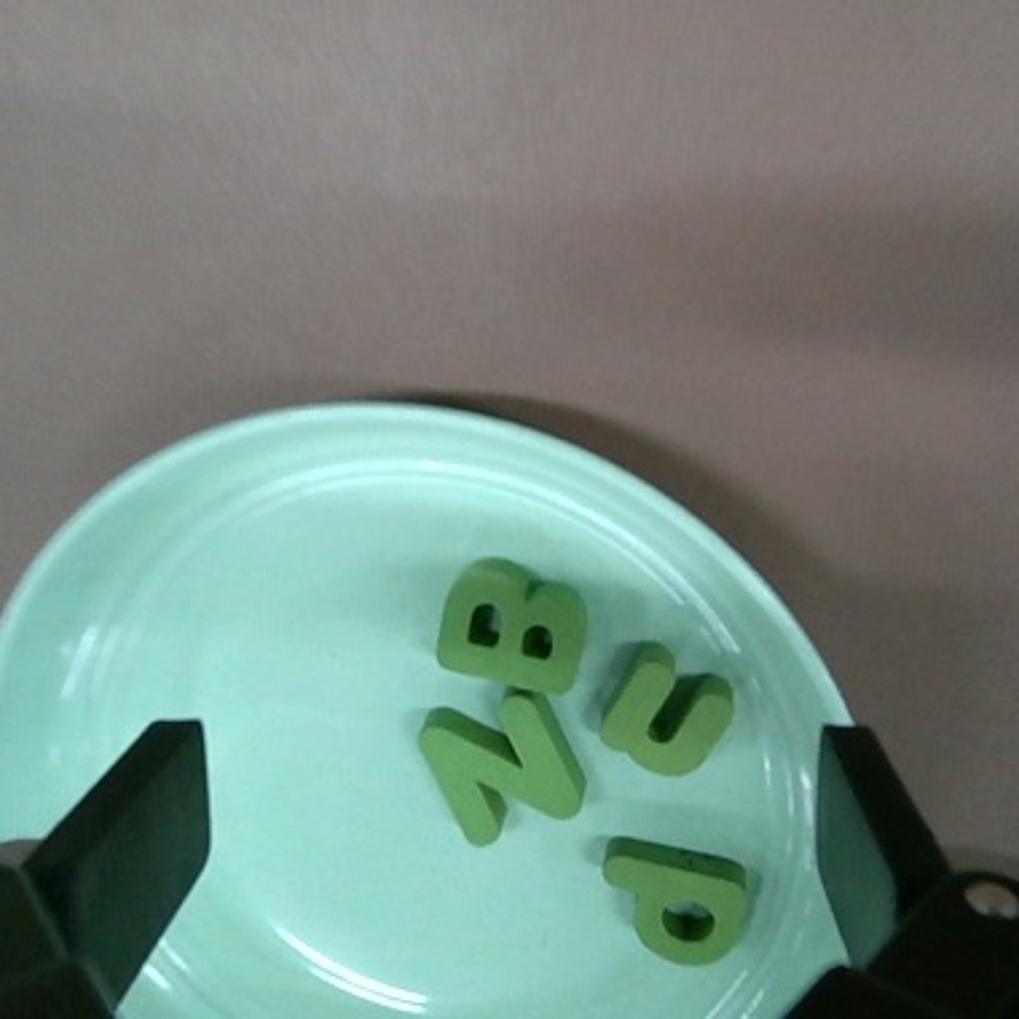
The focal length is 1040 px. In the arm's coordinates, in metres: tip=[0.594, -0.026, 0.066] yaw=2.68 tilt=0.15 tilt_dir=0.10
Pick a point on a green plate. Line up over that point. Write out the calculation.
Green plate: pixel (256, 580)
Going straight down, the gripper lands at: (563, 635)
Error right in the image ≈ -0.071 m
Error up in the image ≈ 0.008 m
Image right, in the arm's axes = (cos(yaw), sin(yaw)) = (cos(2.68), sin(2.68)) = (-0.895, 0.445)
Image up, in the arm's axes = (-sin(yaw), cos(yaw)) = (-0.445, -0.895)
Move = error right * image right + error up * image up = -0.071 * (-0.895, 0.445) + 0.008 * (-0.445, -0.895) = (0.060, -0.039) m
Goal = tip + move = (0.594, -0.026) + (0.060, -0.039) = (0.654, -0.065) m
Length of the move = sqrt(0.060^2 + (-0.039)^2) = 0.072 m
Lined up already (within 0.02 m)? 0.072 >= 0.02, so no
